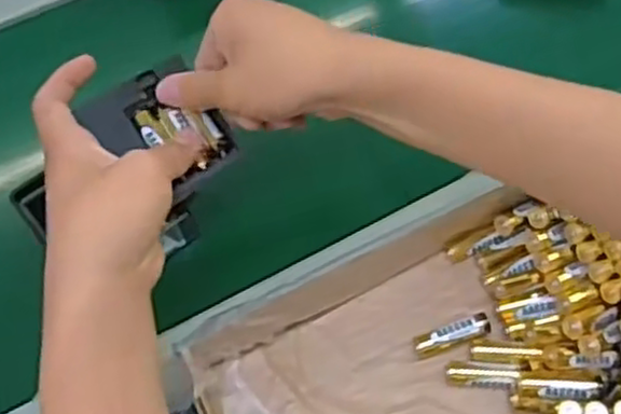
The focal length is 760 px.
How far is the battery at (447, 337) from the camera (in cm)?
48.2
